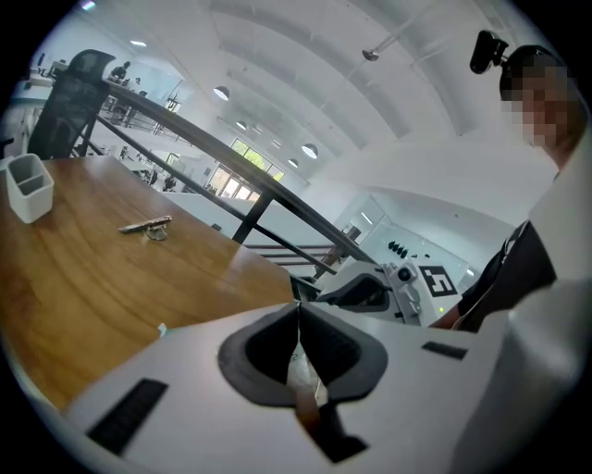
1. From the camera's point of view, is the point at (x=322, y=253) more than 170 centimeters away?
Yep.
2. Which one's further back, the point at (x=227, y=161) or the point at (x=311, y=214)?
The point at (x=311, y=214).
3. Report the depth value at the point at (x=266, y=293).
Approximately 41.4 centimeters.
